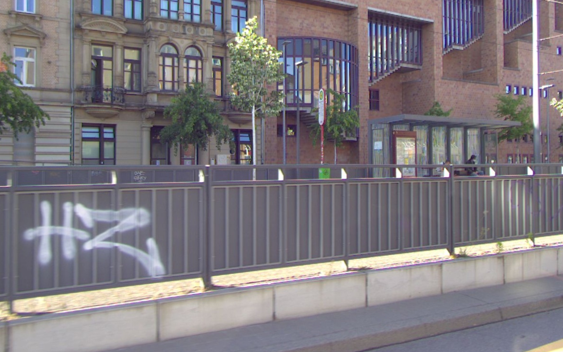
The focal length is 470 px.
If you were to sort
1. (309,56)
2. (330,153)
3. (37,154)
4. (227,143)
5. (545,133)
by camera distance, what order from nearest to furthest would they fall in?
(37,154) → (227,143) → (309,56) → (330,153) → (545,133)

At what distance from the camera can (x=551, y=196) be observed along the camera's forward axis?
634cm

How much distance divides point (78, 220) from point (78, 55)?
25.1m

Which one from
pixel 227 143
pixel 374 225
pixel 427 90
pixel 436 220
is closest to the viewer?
pixel 374 225

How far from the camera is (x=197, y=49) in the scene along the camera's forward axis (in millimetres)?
28267

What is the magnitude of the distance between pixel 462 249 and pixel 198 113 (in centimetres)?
2098

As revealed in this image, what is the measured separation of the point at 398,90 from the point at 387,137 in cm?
2513

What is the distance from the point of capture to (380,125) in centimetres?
1915

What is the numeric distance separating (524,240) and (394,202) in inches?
85.2

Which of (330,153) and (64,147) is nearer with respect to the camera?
(64,147)

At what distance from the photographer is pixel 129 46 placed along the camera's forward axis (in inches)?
1060

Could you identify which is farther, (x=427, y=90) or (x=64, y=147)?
(x=427, y=90)

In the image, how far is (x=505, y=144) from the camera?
46.6 m

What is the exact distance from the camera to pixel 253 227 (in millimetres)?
4018

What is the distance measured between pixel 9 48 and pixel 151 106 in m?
7.96

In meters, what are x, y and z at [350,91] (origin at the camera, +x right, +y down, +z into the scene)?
(5.09, -6.02, 35.33)

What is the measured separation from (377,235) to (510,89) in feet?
158

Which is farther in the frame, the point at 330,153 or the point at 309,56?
the point at 330,153

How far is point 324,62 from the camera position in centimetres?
3299

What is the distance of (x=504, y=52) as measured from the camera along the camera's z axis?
48055 mm

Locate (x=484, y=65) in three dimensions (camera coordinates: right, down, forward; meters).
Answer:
(19.24, -10.21, 46.28)

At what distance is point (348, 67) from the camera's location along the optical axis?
34764mm

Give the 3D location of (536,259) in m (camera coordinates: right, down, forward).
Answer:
(2.98, 0.93, 5.89)
